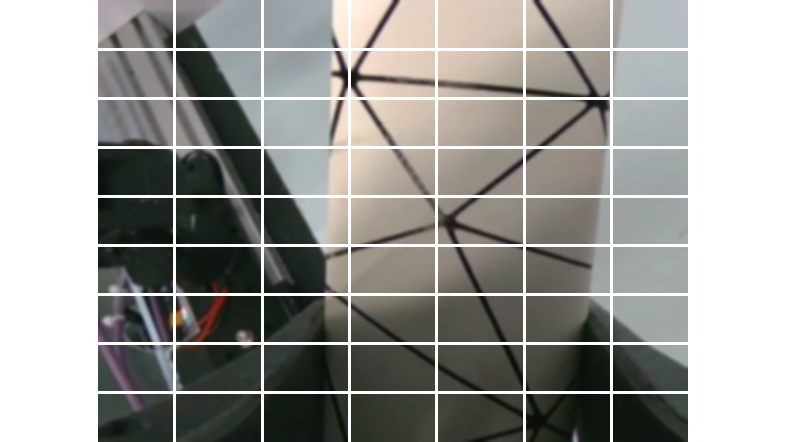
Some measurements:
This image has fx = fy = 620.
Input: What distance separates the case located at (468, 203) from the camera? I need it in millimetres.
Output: 118 millimeters
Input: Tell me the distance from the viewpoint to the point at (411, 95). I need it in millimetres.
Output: 117 millimeters
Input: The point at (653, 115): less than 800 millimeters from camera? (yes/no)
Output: Yes
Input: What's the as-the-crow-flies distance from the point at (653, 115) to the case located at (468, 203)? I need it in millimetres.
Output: 396 millimeters
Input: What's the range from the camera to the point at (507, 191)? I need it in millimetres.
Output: 117 millimeters
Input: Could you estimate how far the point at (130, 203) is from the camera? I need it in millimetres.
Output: 430 millimeters
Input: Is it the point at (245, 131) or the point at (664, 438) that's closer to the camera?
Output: The point at (664, 438)
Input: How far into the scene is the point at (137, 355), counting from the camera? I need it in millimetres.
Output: 550 millimeters
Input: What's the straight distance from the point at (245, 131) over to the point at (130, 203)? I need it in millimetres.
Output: 191 millimeters
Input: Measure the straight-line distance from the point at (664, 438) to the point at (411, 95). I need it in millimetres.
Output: 74 millimeters
